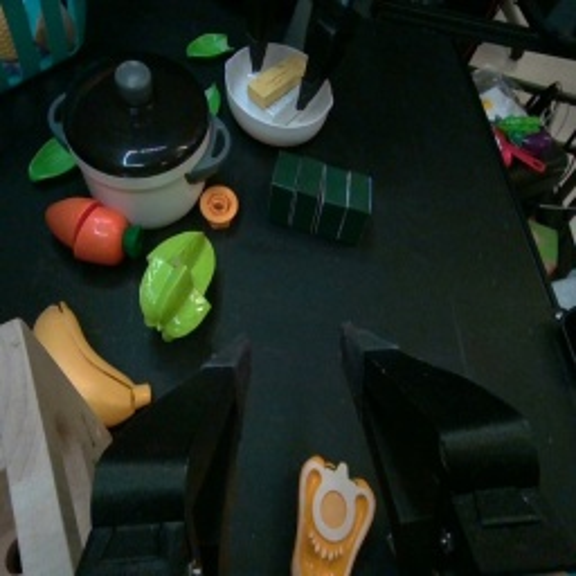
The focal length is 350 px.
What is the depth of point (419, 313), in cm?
33.4
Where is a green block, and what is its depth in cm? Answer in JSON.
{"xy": [322, 196], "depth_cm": 32.2}
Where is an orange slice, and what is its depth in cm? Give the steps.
Pixel: (221, 208)
Edges: (204, 191), (233, 219)
Apparent size = sqrt((233 - 204)^2 + (219 - 191)^2) = 40 px
Real size: about 3.6 cm
Distance from the camera = focal length * real size / apparent size = 350 * 3.6 / 40 = 31.5 cm
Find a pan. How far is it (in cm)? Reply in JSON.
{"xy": [136, 140], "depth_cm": 27.5}
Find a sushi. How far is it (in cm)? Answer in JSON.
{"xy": [275, 82], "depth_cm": 39.6}
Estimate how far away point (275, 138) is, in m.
0.38
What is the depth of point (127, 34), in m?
0.45
